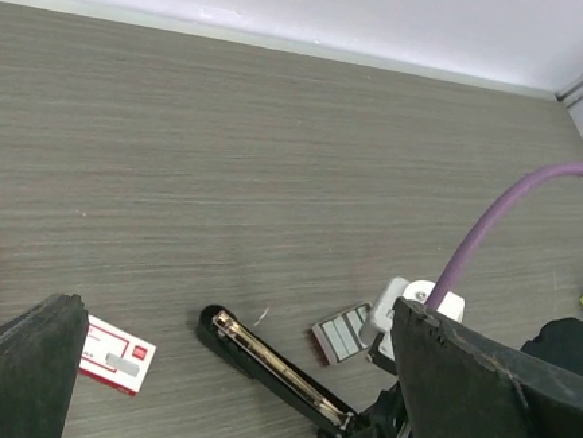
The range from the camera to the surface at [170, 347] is 41.3 centimeters.
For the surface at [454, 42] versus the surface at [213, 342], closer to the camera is the surface at [213, 342].
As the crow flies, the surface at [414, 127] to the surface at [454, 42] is 17.2 centimeters.
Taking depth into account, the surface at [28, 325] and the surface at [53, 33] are 47.3 centimeters apart.
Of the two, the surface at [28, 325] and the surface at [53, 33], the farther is the surface at [53, 33].
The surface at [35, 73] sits 47.0 centimeters from the camera.
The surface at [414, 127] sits 71.2 centimeters from the camera.
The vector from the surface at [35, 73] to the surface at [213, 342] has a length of 29.3 centimeters.
